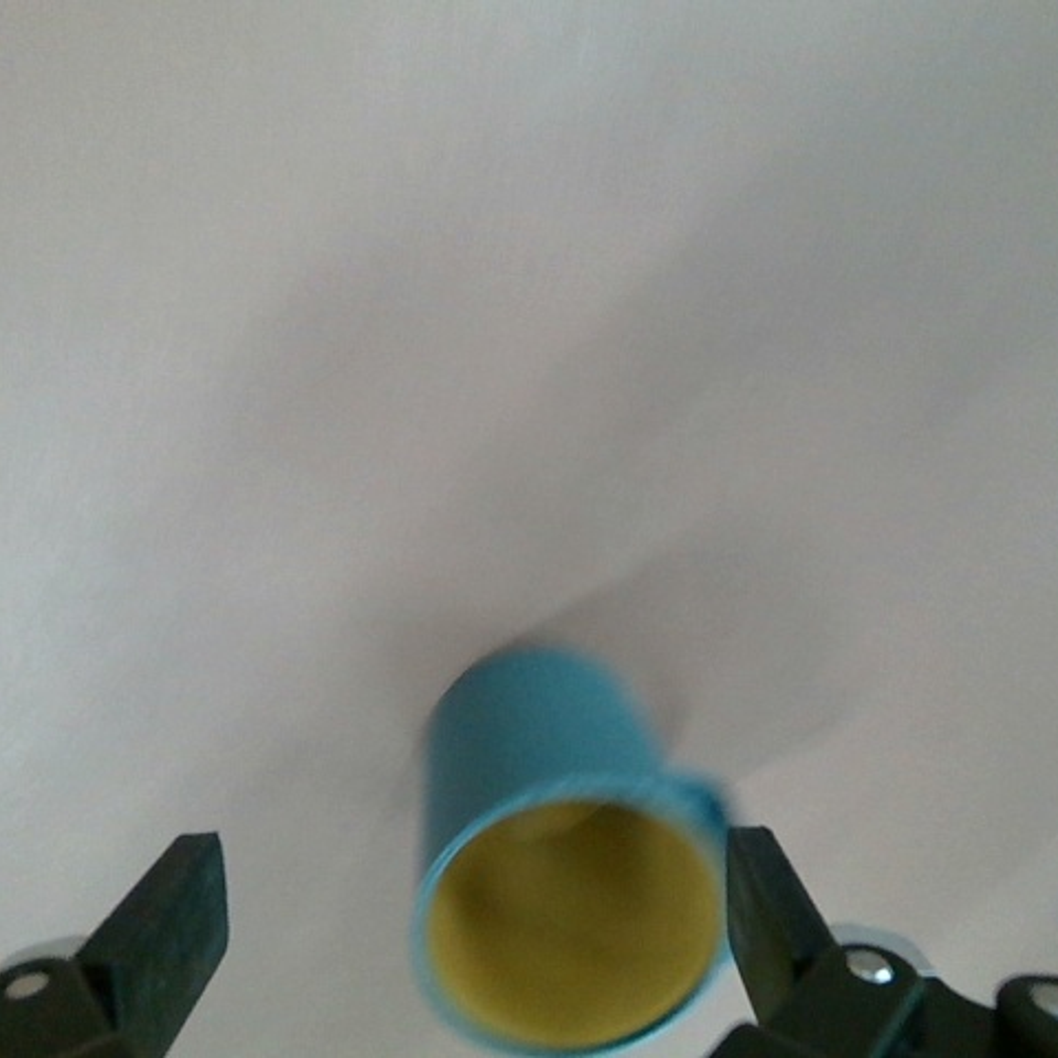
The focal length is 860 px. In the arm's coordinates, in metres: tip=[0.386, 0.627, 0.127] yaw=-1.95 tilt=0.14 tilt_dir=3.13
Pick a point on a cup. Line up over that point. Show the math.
Cup: pixel (567, 931)
Where the gripper would land: (476, 616)
Gap right in the image ≈ 0.025 m
Gap up in the image ≈ -0.085 m
Image right, in the arm's axes = (cos(yaw), sin(yaw)) = (cos(-1.95), sin(-1.95)) = (-0.370, -0.929)
Image up, in the arm's axes = (-sin(yaw), cos(yaw)) = (0.929, -0.370)
Move = gap right × image right + gap up × image up = 0.025 × (-0.370, -0.929) + (-0.085) × (0.929, -0.370) = (-0.088, 0.008) m
New position = tip + move = (0.386, 0.627) + (-0.088, 0.008) = (0.298, 0.635) m
Distance to move = √((-0.088)² + 0.008²) = 0.088 m
Lined up to begin with (within 0.02 m)? 0.088 ≥ 0.02, so no
